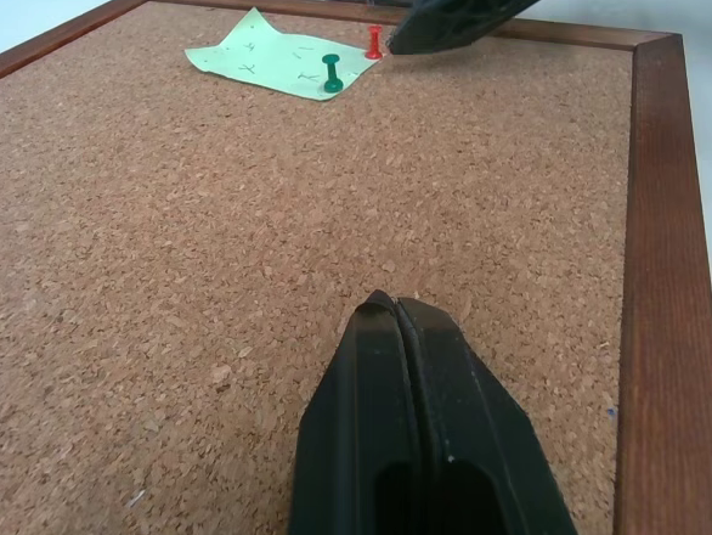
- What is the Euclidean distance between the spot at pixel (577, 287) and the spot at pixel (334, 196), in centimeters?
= 7.0
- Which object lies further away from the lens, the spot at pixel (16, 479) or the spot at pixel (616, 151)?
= spot at pixel (616, 151)
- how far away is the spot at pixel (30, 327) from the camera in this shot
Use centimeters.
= 11.2
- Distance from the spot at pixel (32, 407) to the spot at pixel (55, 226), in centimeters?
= 6.1
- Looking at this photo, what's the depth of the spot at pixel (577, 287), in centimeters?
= 11.4
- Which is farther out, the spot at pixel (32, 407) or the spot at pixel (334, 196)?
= spot at pixel (334, 196)
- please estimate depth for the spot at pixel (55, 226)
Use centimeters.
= 13.8
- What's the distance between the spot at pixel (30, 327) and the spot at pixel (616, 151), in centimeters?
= 17.2
